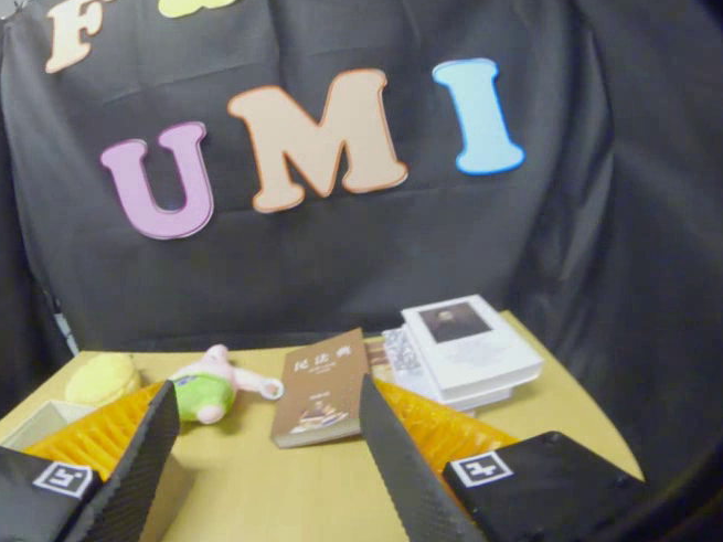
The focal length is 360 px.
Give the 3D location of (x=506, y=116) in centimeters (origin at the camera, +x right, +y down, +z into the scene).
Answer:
(36.3, -39.3, 73.2)

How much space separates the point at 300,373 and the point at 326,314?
28.9 centimetres

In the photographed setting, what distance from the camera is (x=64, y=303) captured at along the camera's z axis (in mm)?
823

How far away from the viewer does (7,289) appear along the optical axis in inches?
25.37

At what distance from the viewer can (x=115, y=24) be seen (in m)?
0.57

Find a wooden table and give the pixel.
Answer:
(273, 519)

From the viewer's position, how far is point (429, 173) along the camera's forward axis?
785mm

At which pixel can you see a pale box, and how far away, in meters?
(38, 420), 0.318 meters

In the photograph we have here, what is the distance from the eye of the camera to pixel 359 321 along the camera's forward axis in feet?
3.04

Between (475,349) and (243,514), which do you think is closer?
(243,514)

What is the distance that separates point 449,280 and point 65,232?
1.05m

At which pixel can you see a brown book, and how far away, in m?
(322, 386), 0.587 m

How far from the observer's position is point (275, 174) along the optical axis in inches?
30.59

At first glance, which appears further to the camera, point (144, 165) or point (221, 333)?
point (221, 333)

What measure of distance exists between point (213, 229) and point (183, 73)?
45.3 cm

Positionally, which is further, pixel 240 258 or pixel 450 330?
pixel 240 258

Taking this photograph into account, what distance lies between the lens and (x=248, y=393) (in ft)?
2.12

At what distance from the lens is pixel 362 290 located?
89.8cm

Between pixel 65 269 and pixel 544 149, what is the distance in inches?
52.89

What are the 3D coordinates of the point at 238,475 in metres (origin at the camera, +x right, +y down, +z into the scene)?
(-0.159, 0.362, 0.446)

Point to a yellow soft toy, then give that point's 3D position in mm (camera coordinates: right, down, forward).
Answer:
(100, 380), at (-494, 266, 551)
